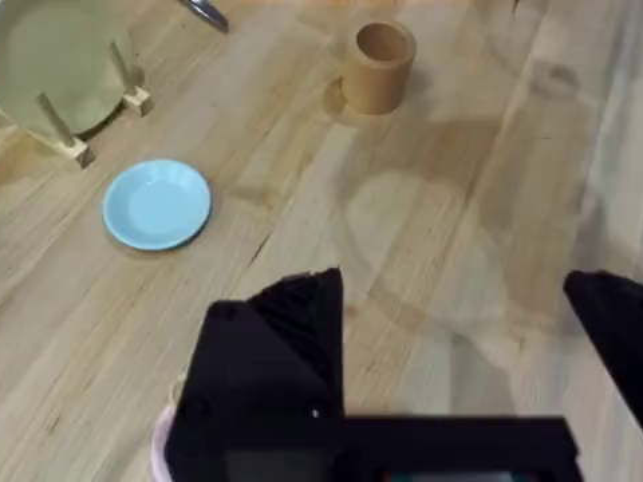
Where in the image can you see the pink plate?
[161, 435]

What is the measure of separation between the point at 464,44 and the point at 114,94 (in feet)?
1.09

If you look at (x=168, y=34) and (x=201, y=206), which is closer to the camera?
(x=201, y=206)

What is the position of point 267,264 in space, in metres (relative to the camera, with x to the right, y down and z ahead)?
(-0.041, 0.018, 0.370)

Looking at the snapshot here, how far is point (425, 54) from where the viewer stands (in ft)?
1.57

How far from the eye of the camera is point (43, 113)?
0.35 m

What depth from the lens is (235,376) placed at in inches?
4.53

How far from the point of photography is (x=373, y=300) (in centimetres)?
36.3

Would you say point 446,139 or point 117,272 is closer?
point 117,272

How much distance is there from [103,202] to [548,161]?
37.3 centimetres

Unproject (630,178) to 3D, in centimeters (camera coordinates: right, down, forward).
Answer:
(27.9, -5.6, 42.7)

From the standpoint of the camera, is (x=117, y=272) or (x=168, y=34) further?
(x=168, y=34)

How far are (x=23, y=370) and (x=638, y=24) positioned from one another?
0.66 meters

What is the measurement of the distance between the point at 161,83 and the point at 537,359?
0.39 meters

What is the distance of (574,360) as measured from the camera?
35.1 cm

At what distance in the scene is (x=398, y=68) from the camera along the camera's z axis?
397 millimetres

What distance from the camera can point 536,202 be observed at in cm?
41.0

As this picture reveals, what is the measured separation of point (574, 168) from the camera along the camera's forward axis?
1.406ft
